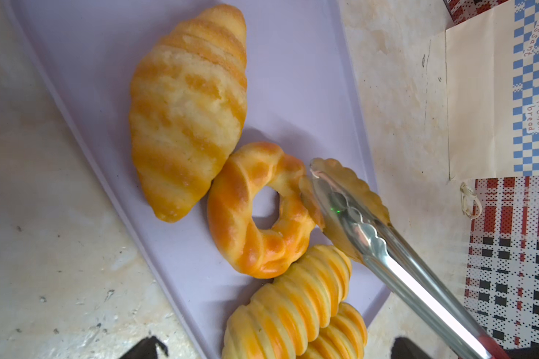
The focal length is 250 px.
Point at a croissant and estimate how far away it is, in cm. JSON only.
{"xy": [187, 113], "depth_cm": 13.6}
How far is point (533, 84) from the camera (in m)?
0.399
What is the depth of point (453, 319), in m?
0.181
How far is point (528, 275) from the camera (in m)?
0.593
